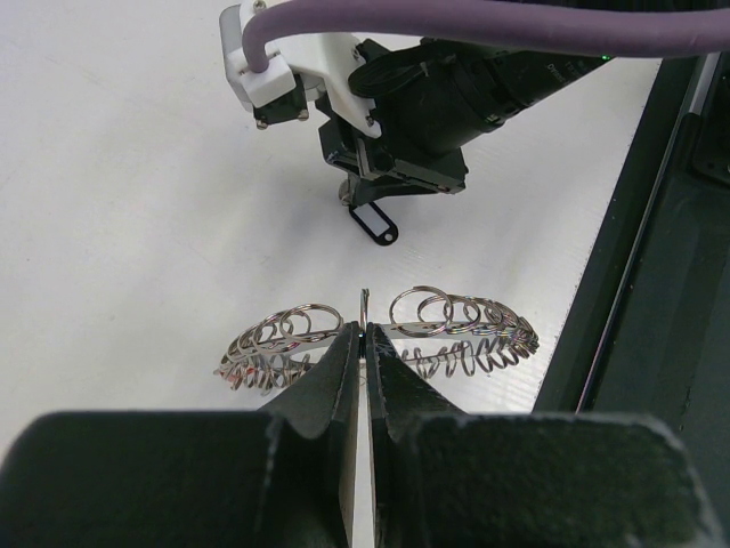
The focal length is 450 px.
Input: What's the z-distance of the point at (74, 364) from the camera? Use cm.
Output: 31.6 cm
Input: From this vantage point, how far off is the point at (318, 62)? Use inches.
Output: 7.4 in
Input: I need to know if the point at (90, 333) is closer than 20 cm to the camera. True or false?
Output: false
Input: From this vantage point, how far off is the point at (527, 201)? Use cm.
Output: 36.6 cm
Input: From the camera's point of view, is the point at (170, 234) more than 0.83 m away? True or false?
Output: false
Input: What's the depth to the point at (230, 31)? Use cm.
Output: 18.7 cm
